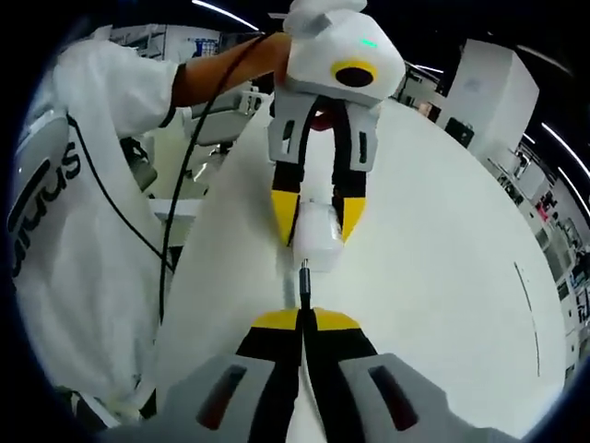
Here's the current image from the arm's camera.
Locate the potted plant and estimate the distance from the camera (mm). The camera can't see the potted plant from here.
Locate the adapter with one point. x=314, y=239
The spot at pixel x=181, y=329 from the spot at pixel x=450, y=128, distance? Roughly 3197 mm.
